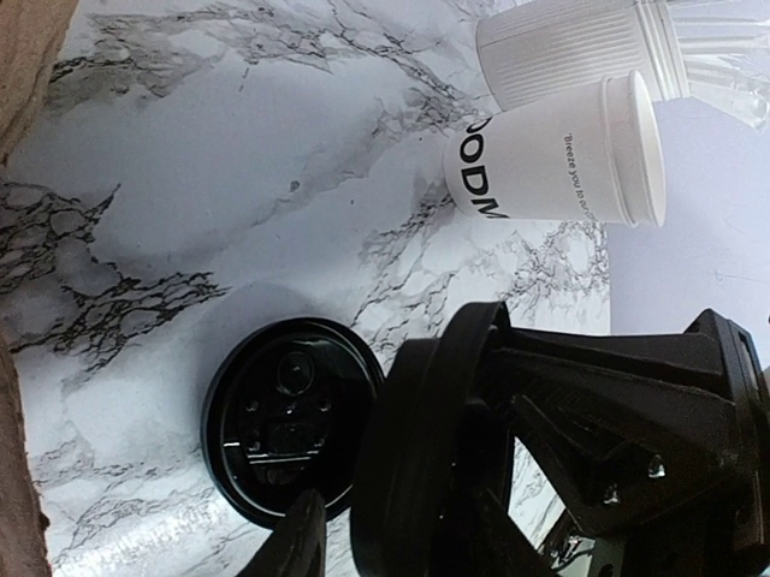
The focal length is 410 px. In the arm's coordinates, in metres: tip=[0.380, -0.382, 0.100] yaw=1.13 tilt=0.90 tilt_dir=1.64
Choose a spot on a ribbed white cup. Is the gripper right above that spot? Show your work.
Ribbed white cup: pixel (544, 47)
Where the gripper would land: (243, 426)
Offset right in the picture ≈ 0.199 m
Offset up in the picture ≈ 0.229 m
Picture right, in the arm's axes = (cos(yaw), sin(yaw)) = (cos(1.13), sin(1.13)) = (0.427, 0.904)
Picture up, in the arm's axes = (-sin(yaw), cos(yaw)) = (-0.904, 0.427)
Move = offset right × picture right + offset up × picture up = 0.199 × (0.427, 0.904) + 0.229 × (-0.904, 0.427) = (-0.122, 0.278) m
New position = tip + move = (0.380, -0.382) + (-0.122, 0.278) = (0.258, -0.104) m
Distance to move = √((-0.122)² + 0.278²) = 0.304 m
Lined up (within 0.02 m)? 0.304 ≥ 0.02, so no
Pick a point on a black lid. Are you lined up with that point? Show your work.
Black lid: pixel (290, 399)
Where the gripper would land: (243, 426)
Offset right in the picture ≈ 0.025 m
Offset up in the picture ≈ 0.006 m
Picture right, in the arm's axes = (cos(yaw), sin(yaw)) = (cos(1.13), sin(1.13)) = (0.427, 0.904)
Picture up, in the arm's axes = (-sin(yaw), cos(yaw)) = (-0.904, 0.427)
Move = offset right × picture right + offset up × picture up = 0.025 × (0.427, 0.904) + 0.006 × (-0.904, 0.427) = (0.005, 0.025) m
New position = tip + move = (0.380, -0.382) + (0.005, 0.025) = (0.385, -0.357) m
Distance to move = √(0.005² + 0.025²) = 0.025 m
Lined up (within 0.02 m)? 0.025 ≥ 0.02, so no
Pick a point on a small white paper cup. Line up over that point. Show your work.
Small white paper cup: pixel (575, 155)
Where the gripper would land: (243, 426)
Offset right in the picture ≈ 0.130 m
Offset up in the picture ≈ 0.118 m
Picture right, in the arm's axes = (cos(yaw), sin(yaw)) = (cos(1.13), sin(1.13)) = (0.427, 0.904)
Picture up, in the arm's axes = (-sin(yaw), cos(yaw)) = (-0.904, 0.427)
Move = offset right × picture right + offset up × picture up = 0.130 × (0.427, 0.904) + 0.118 × (-0.904, 0.427) = (-0.051, 0.168) m
New position = tip + move = (0.380, -0.382) + (-0.051, 0.168) = (0.329, -0.214) m
Distance to move = √((-0.051)² + 0.168²) = 0.176 m
Lined up before moving (within 0.02 m)? 0.176 ≥ 0.02, so no
